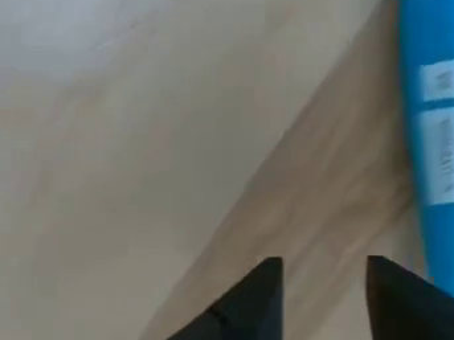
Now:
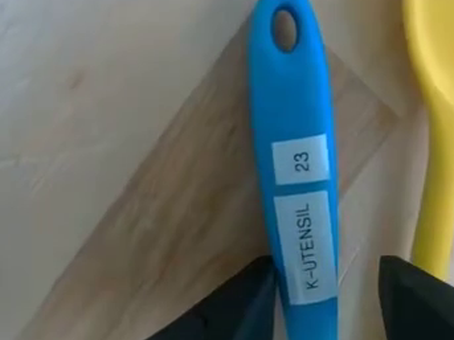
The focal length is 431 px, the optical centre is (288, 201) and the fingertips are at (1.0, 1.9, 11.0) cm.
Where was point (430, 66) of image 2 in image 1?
out of view
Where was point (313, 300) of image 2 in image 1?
[449, 201]
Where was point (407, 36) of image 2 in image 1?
out of view
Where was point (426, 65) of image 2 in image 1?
out of view
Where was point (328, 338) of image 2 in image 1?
out of view
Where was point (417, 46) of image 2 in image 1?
out of view
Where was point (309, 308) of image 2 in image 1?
[444, 208]
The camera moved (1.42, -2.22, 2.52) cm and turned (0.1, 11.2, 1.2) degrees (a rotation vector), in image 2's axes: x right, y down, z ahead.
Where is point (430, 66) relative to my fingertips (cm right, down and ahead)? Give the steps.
In image 1: out of view, so can't triangulate
Estimated depth ~ 9.2 cm
Right of the camera = (x - centre x) * depth / focal length = (430 - 288) * 9.2 / 431 = 3.0 cm
Down from the camera = (y - centre y) * depth / focal length = (66 - 201) * 9.2 / 431 = -2.9 cm
Offset = (right, down, depth) - fingertips = (3.0, -2.9, 9.2) - (1.0, 1.9, 11.0) = (2.0, -4.8, -1.8) cm
Would the fingertips close on that exact spot? no
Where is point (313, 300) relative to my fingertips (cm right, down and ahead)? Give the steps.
In image 1: (449, 201)
Lens distortion: small
With the camera's turn undone = (449, 201) rotated by (-0.1, -11.2, -1.2) degrees = (358, 199)
Shift in y = 199 - 300 = -101 px
Pixels from centre = 199 - 201 = -2 px
Depth = (focal length * move down - pixels from centre * move ahead) / shift = (431 * (-2.22) - (-2) * 2.52) / (-101) = (-956.82 - (-5.04)) / (-101) = -951.78 / (-101) = 9.4 cm
Right of the camera = (x - centre x) * depth / focal length = (313 - 288) * 9.4 / 431 = 0.5 cm
Down from the camera = (y - centre y) * depth / focal length = (300 - 201) * 9.4 / 431 = 2.2 cm
Offset = (right, down, depth) - fingertips = (0.5, 2.2, 9.4) - (1.0, 1.9, 11.0) = (-0.5, 0.3, -1.6) cm
Would the fingertips close on that exact spot? yes
